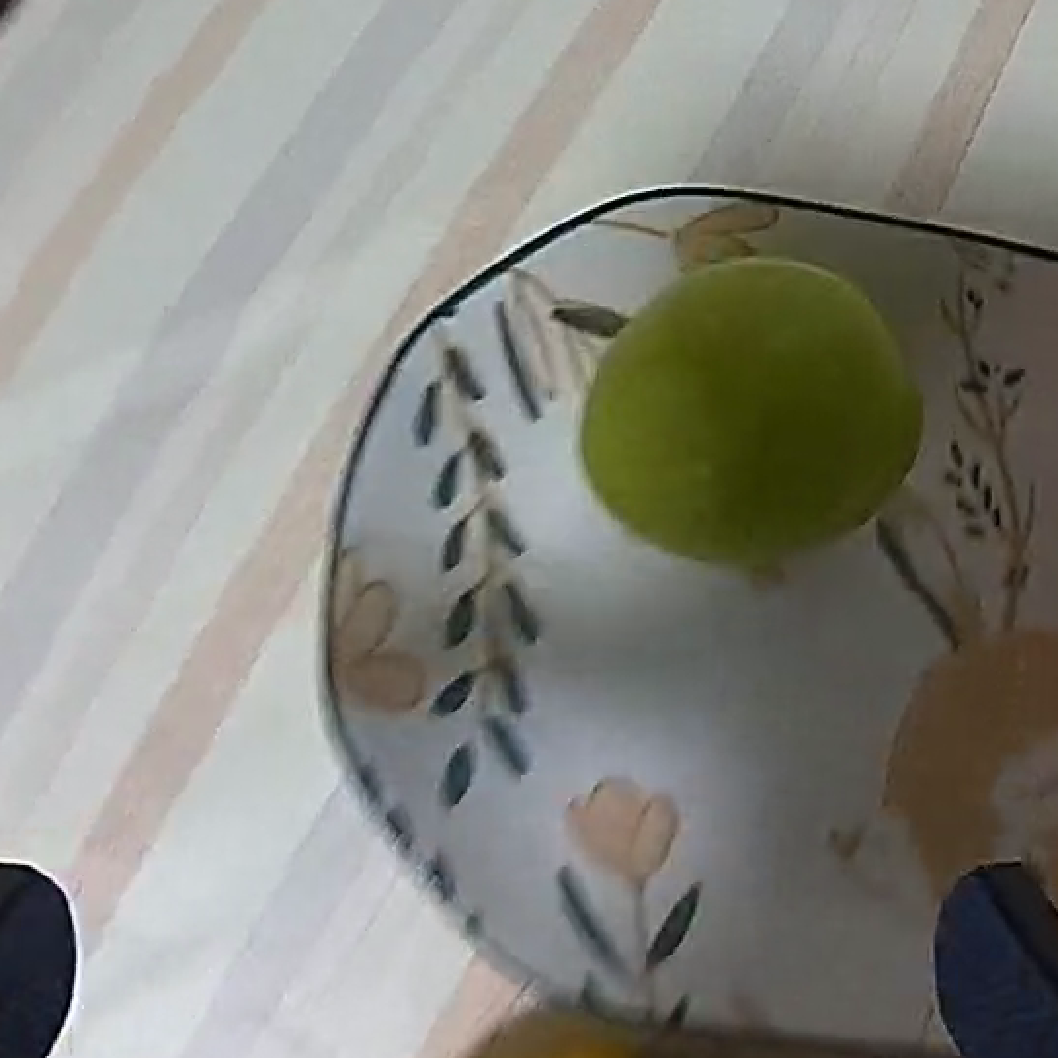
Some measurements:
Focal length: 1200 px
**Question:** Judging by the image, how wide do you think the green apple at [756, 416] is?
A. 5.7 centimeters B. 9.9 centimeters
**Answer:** A.

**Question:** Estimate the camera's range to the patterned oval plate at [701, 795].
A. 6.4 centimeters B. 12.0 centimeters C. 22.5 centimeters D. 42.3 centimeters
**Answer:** C.

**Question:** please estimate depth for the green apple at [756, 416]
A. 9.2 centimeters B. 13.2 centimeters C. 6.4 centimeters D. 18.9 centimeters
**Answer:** D.

